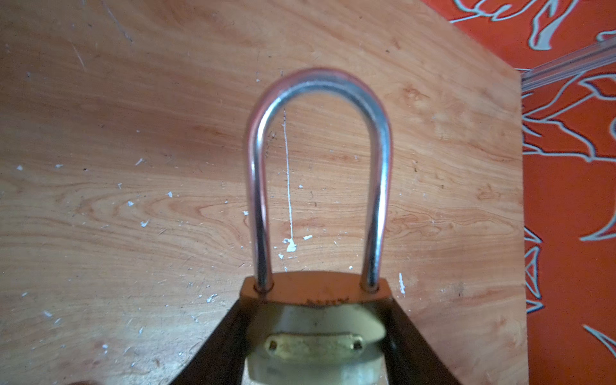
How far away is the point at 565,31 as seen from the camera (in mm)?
417

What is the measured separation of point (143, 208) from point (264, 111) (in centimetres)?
16.5

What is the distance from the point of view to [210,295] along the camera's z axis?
0.633 ft

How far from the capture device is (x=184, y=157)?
189 mm

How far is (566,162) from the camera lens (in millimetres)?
484

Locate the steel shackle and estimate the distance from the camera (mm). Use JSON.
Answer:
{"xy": [320, 83], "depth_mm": 67}

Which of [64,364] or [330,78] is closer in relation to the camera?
[330,78]

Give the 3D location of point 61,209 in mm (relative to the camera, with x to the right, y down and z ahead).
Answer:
(-179, 16, 153)

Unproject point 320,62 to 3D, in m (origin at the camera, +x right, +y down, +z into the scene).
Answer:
(0.008, -0.136, 0.257)

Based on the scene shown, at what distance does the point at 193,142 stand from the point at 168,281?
4.42 inches

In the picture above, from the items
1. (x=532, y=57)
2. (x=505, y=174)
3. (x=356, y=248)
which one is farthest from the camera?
(x=532, y=57)

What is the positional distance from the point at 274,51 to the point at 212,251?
7.86 inches

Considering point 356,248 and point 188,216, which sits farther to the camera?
point 356,248

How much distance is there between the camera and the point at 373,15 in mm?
300

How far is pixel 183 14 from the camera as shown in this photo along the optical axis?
194 millimetres

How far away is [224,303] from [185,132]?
0.484 feet

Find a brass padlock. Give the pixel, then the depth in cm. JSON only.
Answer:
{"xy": [315, 296], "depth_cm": 8.1}

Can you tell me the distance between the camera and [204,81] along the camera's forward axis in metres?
0.20

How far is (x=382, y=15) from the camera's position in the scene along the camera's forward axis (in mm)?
308
